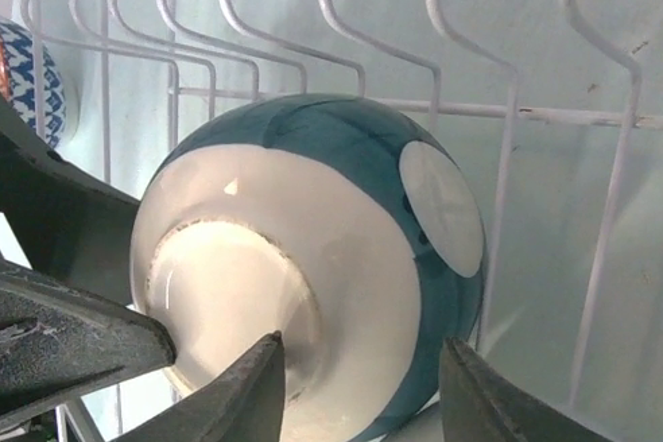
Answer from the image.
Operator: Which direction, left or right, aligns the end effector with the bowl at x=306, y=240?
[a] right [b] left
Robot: b
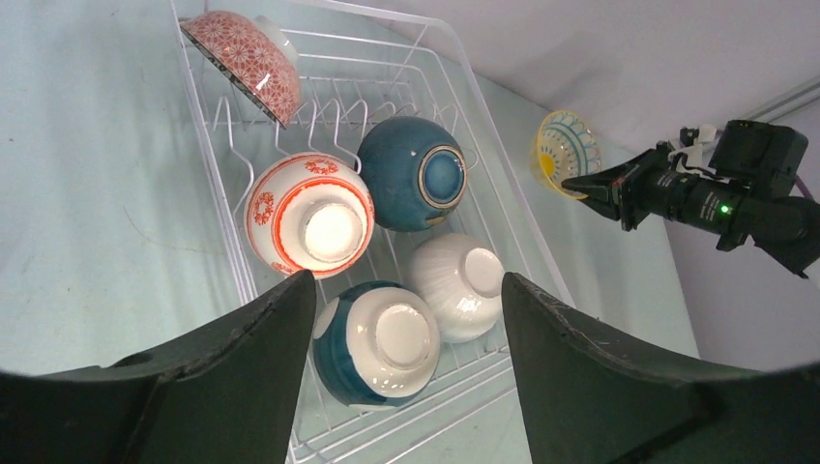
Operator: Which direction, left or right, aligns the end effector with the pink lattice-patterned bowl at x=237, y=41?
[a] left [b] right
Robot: a
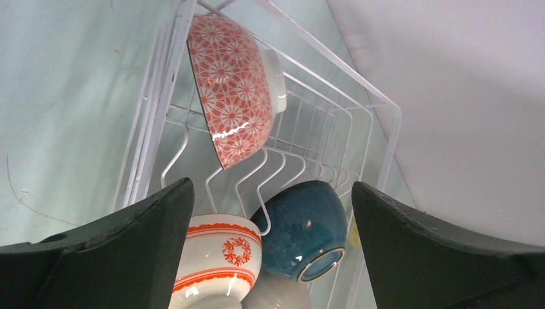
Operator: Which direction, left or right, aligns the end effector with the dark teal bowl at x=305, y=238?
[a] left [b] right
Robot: b
